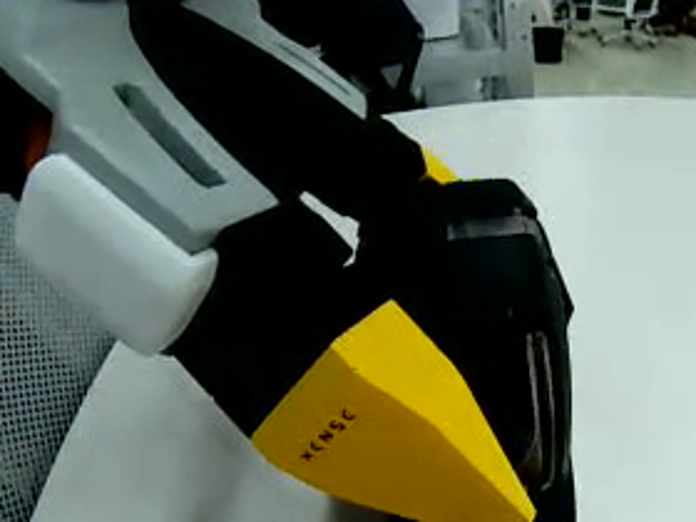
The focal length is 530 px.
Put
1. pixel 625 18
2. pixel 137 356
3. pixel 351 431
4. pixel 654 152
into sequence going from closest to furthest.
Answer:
pixel 351 431 < pixel 137 356 < pixel 654 152 < pixel 625 18

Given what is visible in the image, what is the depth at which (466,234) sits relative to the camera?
0.344 feet

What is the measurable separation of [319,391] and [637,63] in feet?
12.95

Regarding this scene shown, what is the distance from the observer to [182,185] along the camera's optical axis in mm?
81

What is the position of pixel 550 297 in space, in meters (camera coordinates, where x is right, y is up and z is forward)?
(0.040, -0.007, 0.098)

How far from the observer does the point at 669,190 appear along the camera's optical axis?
0.27 metres

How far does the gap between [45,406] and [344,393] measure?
23.0 centimetres

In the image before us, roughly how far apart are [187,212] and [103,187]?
1.4cm

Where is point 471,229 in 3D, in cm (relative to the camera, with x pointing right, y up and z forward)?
(2.5, 0.7, 10.6)

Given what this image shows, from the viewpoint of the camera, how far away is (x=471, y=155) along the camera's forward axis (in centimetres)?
36.2

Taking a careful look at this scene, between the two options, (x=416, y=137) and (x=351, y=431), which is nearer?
(x=351, y=431)

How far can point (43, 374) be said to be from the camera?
9.49 inches

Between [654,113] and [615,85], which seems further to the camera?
[615,85]

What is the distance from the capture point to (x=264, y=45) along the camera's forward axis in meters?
0.14

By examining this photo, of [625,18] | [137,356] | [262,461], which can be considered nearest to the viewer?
[262,461]

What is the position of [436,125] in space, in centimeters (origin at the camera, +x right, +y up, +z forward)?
(7.0, 11.6, 43.6)

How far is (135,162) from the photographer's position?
0.250 ft

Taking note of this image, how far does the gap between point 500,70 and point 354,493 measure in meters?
0.93

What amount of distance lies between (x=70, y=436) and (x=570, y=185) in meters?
0.30

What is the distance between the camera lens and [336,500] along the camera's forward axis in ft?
0.50

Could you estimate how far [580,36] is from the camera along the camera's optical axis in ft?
12.17

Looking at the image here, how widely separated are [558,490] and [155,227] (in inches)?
3.81

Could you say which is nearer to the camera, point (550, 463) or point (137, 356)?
point (550, 463)
